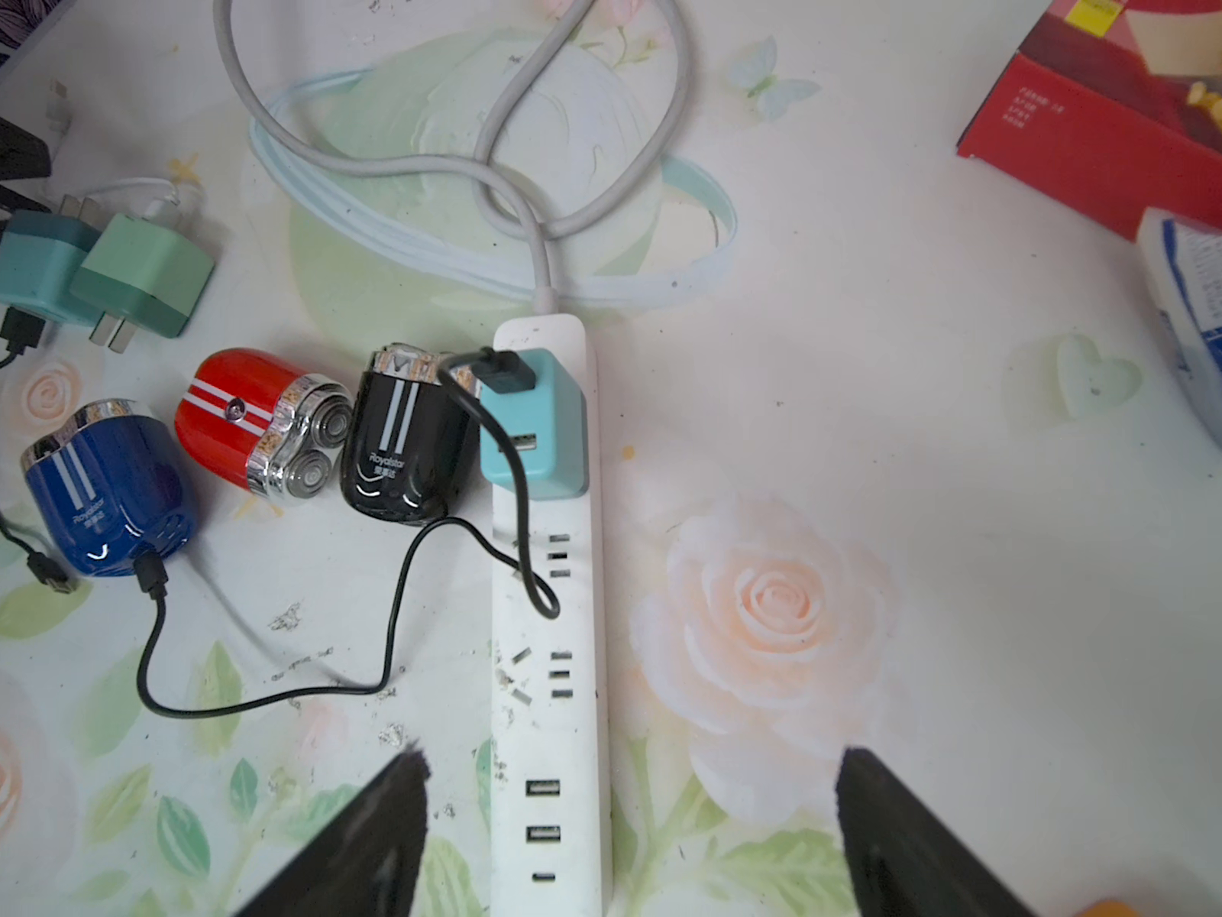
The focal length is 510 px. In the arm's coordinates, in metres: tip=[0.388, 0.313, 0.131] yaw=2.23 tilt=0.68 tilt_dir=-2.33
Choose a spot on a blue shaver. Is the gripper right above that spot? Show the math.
Blue shaver: at (103, 472)
Spot straight below the gripper: (670, 676)
Offset right in the image ≈ -0.243 m
Offset up in the image ≈ 0.077 m
Image right, in the arm's axes = (cos(yaw), sin(yaw)) = (cos(2.23), sin(2.23)) = (-0.612, 0.790)
Image up, in the arm's axes = (-sin(yaw), cos(yaw)) = (-0.790, -0.612)
Move = offset right × image right + offset up × image up = -0.243 × (-0.612, 0.790) + 0.077 × (-0.790, -0.612) = (0.088, -0.239) m
New position = tip + move = (0.388, 0.313) + (0.088, -0.239) = (0.476, 0.074) m
Length of the move = √(0.088² + (-0.239)²) = 0.255 m
Lined up (within 0.02 m)? 0.255 ≥ 0.02, so no
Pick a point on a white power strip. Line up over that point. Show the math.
White power strip: at (551, 733)
Spot straight below the gripper: (670, 676)
Offset right in the image ≈ -0.042 m
Offset up in the image ≈ -0.017 m
Image right, in the arm's axes = (cos(yaw), sin(yaw)) = (cos(2.23), sin(2.23)) = (-0.612, 0.790)
Image up, in the arm's axes = (-sin(yaw), cos(yaw)) = (-0.790, -0.612)
Move = offset right × image right + offset up × image up = -0.042 × (-0.612, 0.790) + (-0.017) × (-0.790, -0.612) = (0.039, -0.023) m
New position = tip + move = (0.388, 0.313) + (0.039, -0.023) = (0.427, 0.290) m
Length of the move = √(0.039² + (-0.023)²) = 0.045 m
Already lined up (within 0.02 m)? 0.045 ≥ 0.02, so no
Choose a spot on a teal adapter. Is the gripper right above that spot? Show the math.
Teal adapter: at (46, 243)
Spot straight below the gripper: (670, 676)
Offset right in the image ≈ -0.306 m
Offset up in the image ≈ 0.188 m
Image right, in the arm's axes = (cos(yaw), sin(yaw)) = (cos(2.23), sin(2.23)) = (-0.612, 0.790)
Image up, in the arm's axes = (-sin(yaw), cos(yaw)) = (-0.790, -0.612)
Move = offset right × image right + offset up × image up = -0.306 × (-0.612, 0.790) + 0.188 × (-0.790, -0.612) = (0.039, -0.357) m
New position = tip + move = (0.388, 0.313) + (0.039, -0.357) = (0.427, -0.044) m
Length of the move = √(0.039² + (-0.357)²) = 0.359 m
Lined up (within 0.02 m)? 0.359 ≥ 0.02, so no
